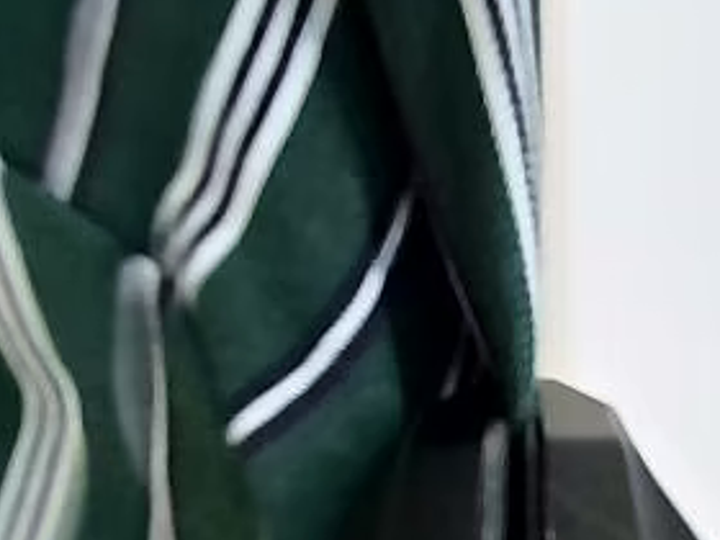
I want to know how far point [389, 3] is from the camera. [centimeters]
~8.1 cm.
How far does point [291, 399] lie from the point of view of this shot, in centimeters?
~9.0 cm.
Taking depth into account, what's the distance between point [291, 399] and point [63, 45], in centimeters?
~6.2 cm.
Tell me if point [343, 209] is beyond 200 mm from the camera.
No.
